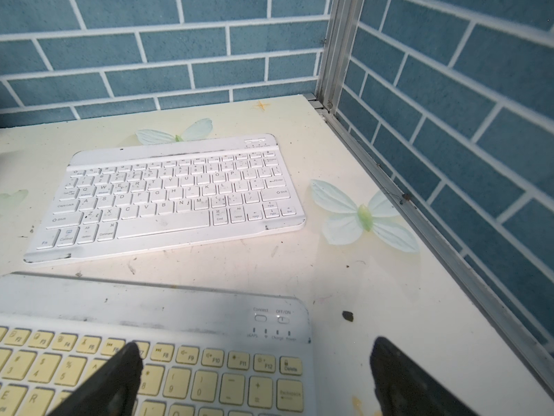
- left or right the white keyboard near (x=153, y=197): left
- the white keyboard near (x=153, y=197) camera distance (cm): 24.4
